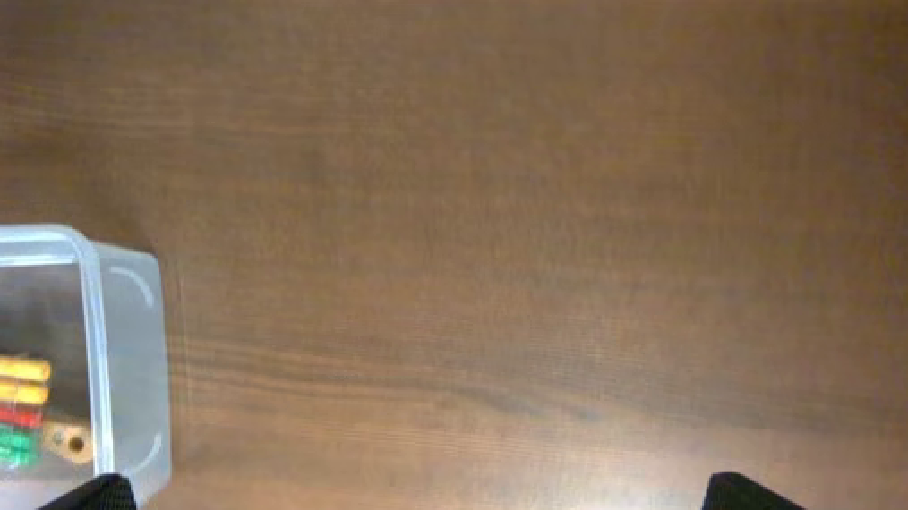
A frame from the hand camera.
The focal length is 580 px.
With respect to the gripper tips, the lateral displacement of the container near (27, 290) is 275 mm left.
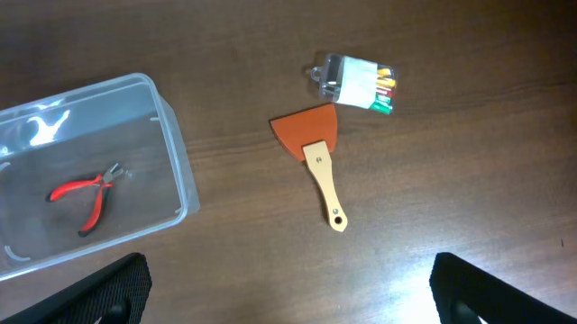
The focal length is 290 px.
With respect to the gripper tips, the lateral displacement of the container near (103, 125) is 273 mm left.
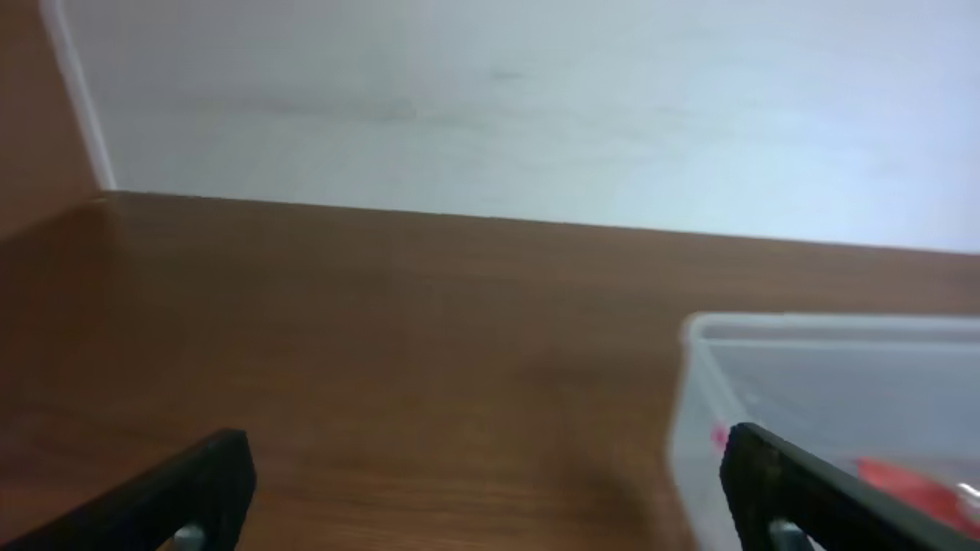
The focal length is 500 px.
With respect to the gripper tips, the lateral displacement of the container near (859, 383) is 221 mm right.
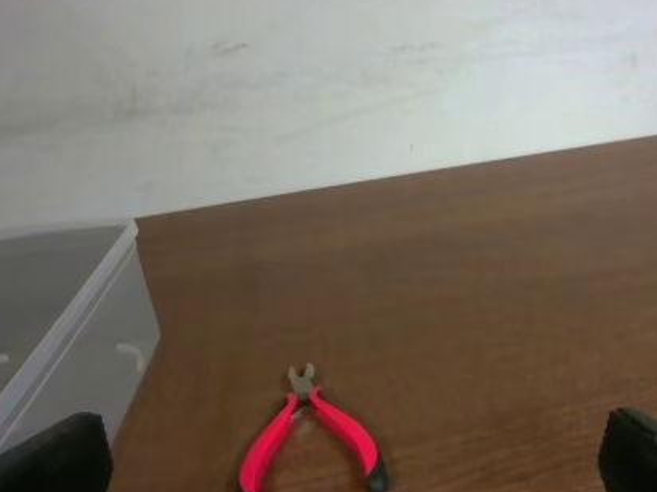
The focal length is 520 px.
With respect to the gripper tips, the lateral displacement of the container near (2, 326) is 283 mm left.
